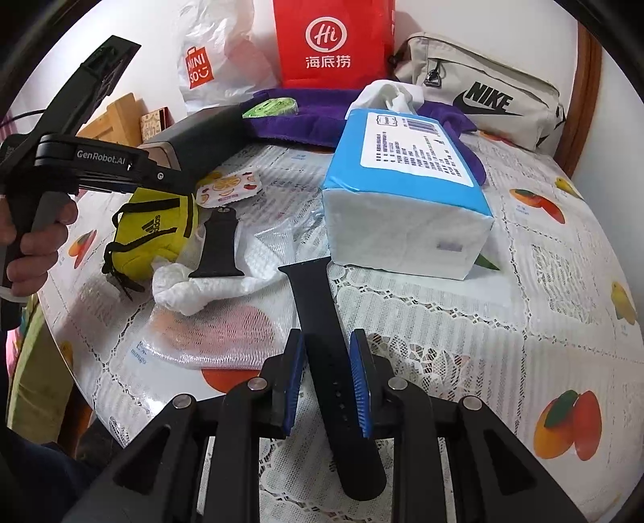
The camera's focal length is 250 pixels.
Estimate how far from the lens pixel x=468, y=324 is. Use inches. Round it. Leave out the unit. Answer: 5
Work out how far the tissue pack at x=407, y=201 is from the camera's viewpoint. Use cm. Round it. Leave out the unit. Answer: 11
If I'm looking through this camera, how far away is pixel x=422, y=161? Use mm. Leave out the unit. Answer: 124
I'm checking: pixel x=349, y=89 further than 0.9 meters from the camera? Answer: No.
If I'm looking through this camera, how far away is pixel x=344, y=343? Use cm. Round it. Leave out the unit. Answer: 12
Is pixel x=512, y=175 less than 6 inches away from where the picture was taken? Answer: No.
